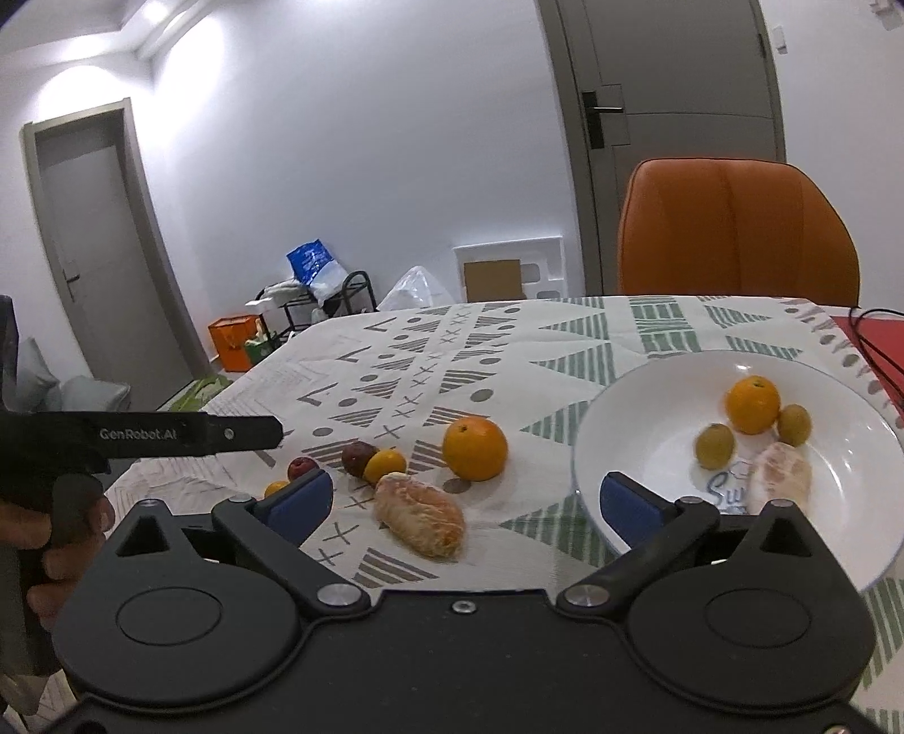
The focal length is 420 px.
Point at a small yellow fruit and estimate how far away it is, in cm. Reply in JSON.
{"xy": [384, 462], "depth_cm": 26.7}
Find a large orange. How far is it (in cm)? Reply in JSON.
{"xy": [475, 447], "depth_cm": 25.1}
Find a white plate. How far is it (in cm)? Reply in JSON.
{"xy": [642, 427], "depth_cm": 24.6}
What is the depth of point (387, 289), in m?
1.963
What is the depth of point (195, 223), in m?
2.100
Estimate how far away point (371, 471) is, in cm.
26.7
